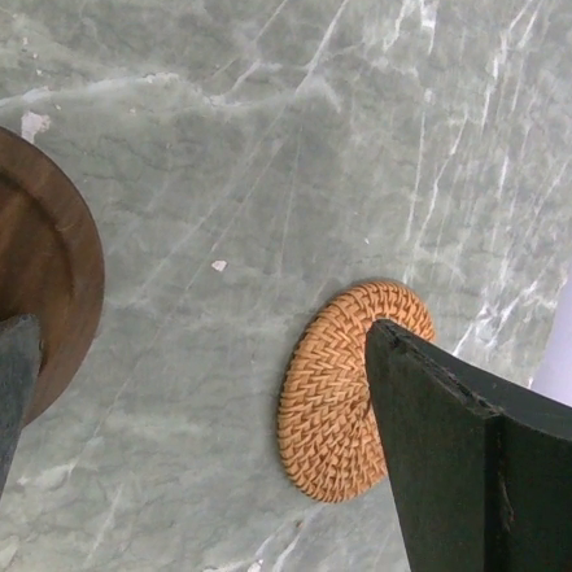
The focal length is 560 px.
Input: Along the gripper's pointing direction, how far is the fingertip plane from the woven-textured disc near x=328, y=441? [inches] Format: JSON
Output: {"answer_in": 0.5}
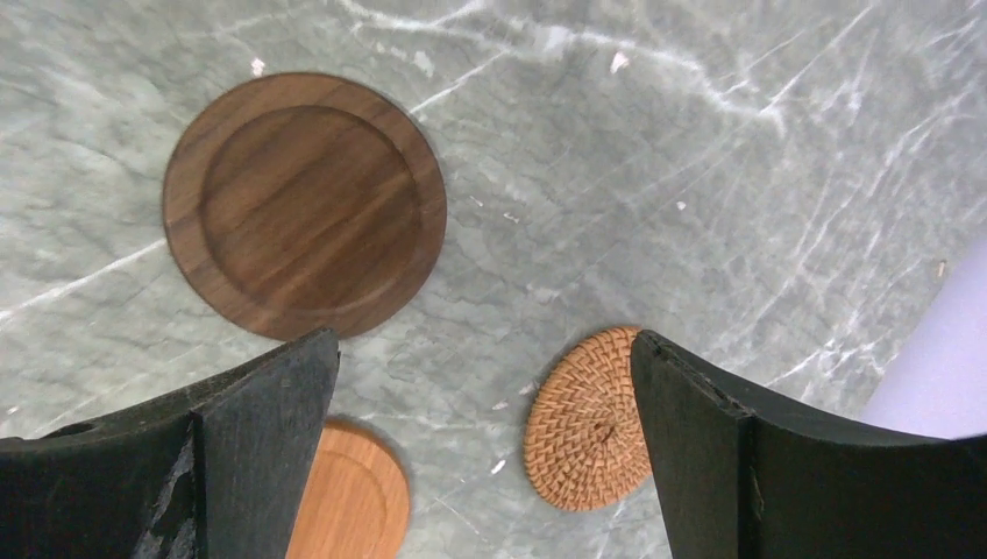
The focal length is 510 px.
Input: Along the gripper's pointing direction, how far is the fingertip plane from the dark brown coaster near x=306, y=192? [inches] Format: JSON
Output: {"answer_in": 1.8}
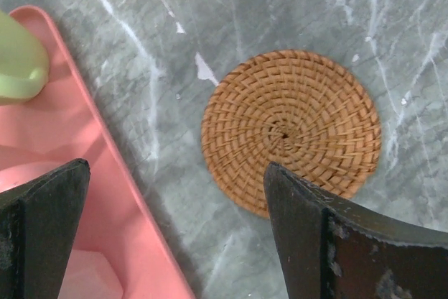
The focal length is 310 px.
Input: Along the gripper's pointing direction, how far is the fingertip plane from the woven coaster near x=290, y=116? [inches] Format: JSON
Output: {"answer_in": 1.9}
